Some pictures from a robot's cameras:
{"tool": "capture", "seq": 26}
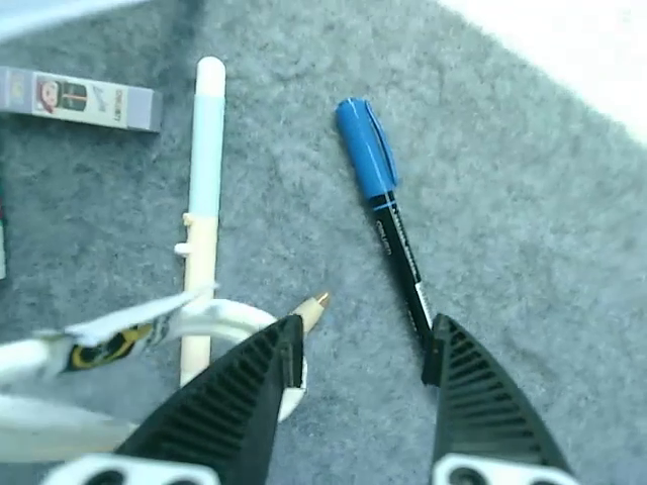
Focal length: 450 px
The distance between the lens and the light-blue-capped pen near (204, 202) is 7 in.
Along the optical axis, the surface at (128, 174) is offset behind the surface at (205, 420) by 4 in.
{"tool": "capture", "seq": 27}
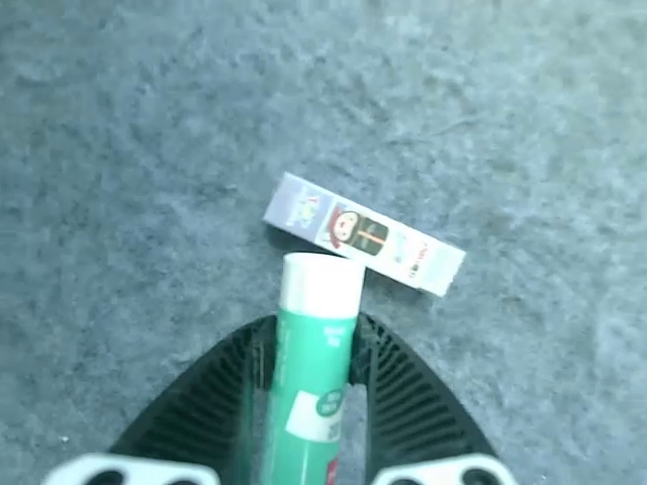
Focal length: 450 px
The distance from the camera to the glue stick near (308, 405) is 4 in.
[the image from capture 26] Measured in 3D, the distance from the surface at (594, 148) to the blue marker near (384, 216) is 4 in.
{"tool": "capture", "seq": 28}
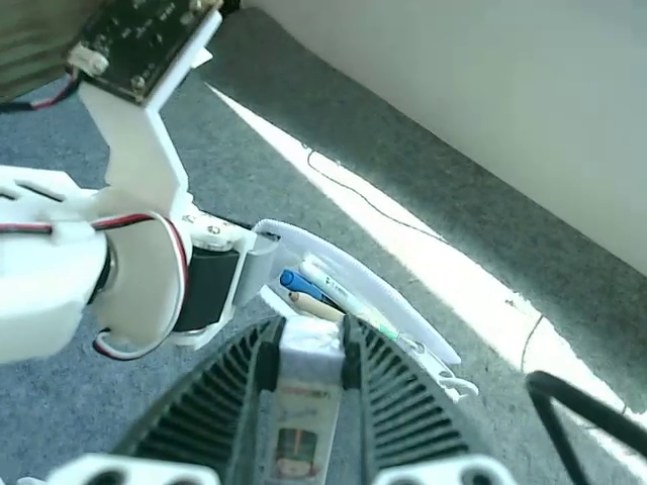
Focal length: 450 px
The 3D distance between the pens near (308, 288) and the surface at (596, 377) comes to 11 in.
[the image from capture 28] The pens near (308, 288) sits 12 in from the camera.
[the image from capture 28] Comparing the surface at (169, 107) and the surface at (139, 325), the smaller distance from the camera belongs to the surface at (139, 325).
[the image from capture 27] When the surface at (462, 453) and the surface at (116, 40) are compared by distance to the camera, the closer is the surface at (462, 453).
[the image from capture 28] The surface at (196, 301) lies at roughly 6 in from the camera.
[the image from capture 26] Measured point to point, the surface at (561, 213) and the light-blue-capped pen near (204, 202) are 6 in apart.
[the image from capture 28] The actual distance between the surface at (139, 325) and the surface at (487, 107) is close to 18 in.
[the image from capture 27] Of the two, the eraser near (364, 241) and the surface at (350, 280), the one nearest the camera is the surface at (350, 280).
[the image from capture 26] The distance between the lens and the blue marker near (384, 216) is 7 in.
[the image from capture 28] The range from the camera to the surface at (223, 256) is 7 in.
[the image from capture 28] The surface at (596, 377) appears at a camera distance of 16 in.
